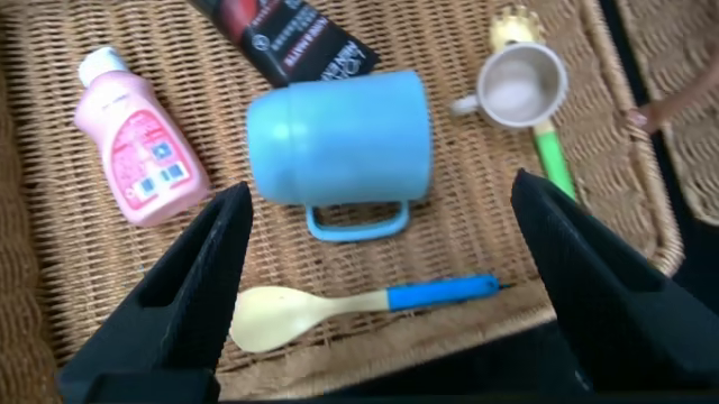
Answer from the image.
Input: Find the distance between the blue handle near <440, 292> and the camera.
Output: around 24.1 centimeters
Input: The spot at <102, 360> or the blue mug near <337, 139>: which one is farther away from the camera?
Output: the blue mug near <337, 139>
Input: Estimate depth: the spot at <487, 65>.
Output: around 24.5 centimeters
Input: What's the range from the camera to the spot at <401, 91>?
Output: around 19.5 centimeters
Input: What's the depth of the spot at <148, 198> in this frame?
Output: around 21.8 centimeters
